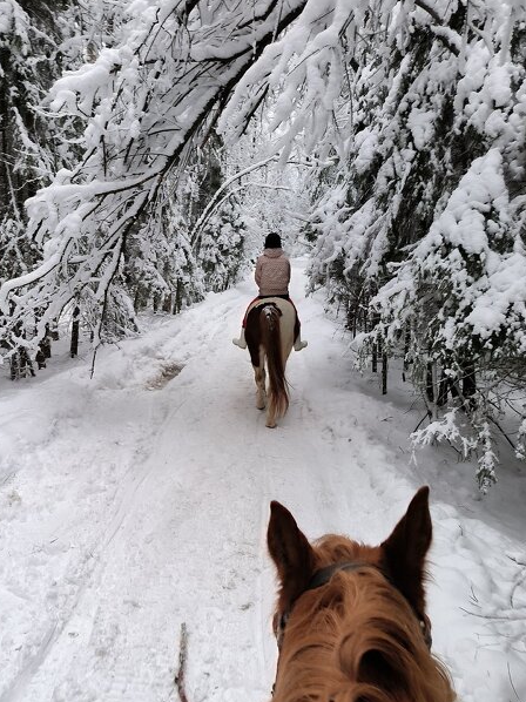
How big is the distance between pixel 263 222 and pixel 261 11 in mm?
45090

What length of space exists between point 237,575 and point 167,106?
4898mm

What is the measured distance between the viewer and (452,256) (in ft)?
15.8

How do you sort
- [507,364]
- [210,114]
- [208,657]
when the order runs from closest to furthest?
[208,657], [507,364], [210,114]

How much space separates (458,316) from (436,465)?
1990 mm

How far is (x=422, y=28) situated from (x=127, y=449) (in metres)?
6.25

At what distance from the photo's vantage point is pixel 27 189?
8943 millimetres

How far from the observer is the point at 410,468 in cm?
538

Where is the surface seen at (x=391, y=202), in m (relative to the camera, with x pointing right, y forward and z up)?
(1.88, 7.05, 2.14)

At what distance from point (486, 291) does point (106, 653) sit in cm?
434

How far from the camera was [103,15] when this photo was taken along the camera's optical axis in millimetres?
7913

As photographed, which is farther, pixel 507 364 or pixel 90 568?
pixel 507 364

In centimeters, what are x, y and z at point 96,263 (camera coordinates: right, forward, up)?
(-213, 609, 110)

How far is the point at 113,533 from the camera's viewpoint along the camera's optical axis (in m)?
4.08

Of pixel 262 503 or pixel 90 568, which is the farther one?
pixel 262 503

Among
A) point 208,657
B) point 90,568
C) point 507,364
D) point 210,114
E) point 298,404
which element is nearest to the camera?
point 208,657

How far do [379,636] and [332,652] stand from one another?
0.37ft

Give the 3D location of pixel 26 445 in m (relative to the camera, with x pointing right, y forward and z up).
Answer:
(-2.69, 5.22, -1.09)

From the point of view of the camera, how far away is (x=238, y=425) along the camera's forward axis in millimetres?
6800

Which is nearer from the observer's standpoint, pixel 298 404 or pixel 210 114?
pixel 210 114

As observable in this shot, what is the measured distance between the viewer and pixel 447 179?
19.3 ft

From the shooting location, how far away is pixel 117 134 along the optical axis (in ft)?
17.2

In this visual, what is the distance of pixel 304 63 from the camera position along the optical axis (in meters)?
2.85
